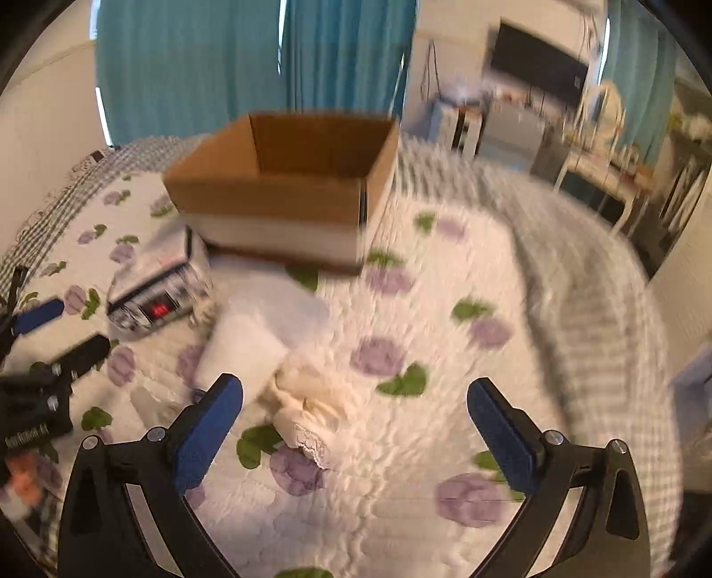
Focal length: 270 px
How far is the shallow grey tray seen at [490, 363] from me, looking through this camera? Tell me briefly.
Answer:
This photo doesn't show any shallow grey tray.
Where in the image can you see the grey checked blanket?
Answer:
[579, 289]
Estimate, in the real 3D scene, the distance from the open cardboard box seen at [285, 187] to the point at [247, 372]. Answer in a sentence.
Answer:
The direct distance between the open cardboard box seen at [285, 187] and the point at [247, 372] works out to 5.5 in.
